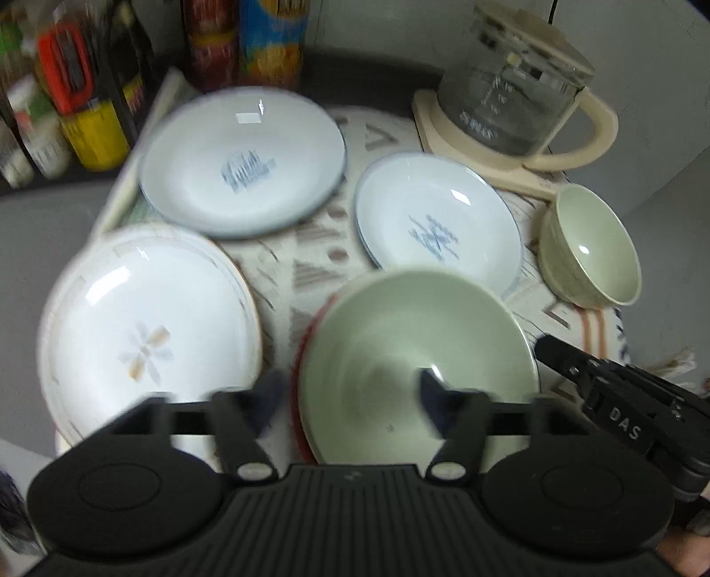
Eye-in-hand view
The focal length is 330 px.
### The spot at column 151, row 147 or the large bowl located at column 417, row 355, farther from camera?
the spot at column 151, row 147

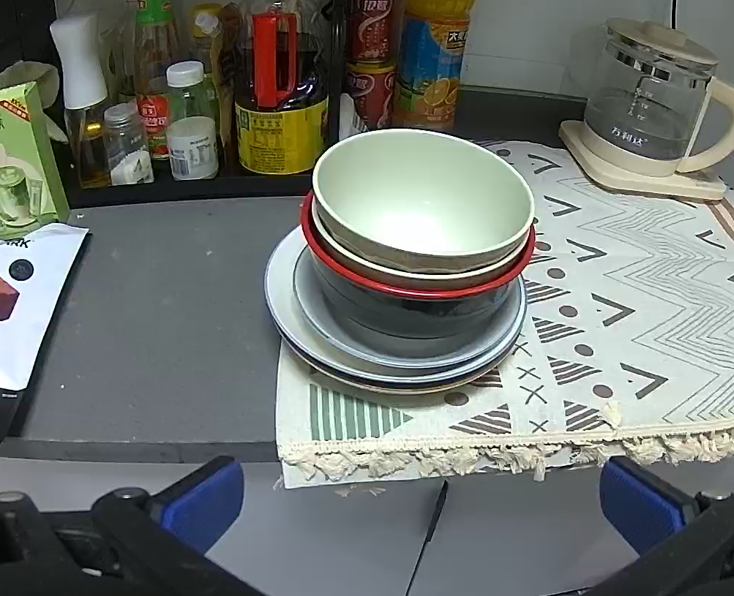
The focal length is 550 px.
### The red-rimmed black bowl located at column 415, row 297 or the green carton located at column 9, row 158, farther from camera?
the green carton

